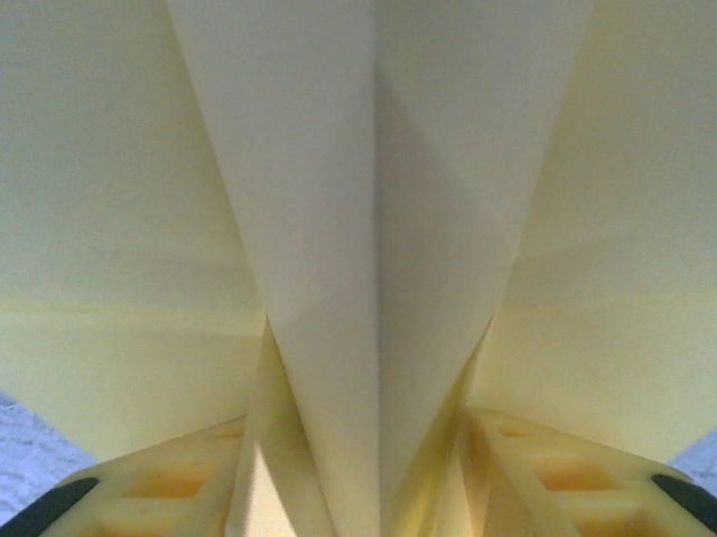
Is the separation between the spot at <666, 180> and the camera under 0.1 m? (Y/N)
Y
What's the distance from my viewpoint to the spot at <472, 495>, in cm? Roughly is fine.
About 8 cm
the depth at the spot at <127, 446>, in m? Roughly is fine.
About 0.10 m
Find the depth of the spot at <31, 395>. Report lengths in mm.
About 94 mm
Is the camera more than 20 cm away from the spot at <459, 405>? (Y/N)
N
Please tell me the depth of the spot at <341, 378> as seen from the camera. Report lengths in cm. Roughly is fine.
About 8 cm
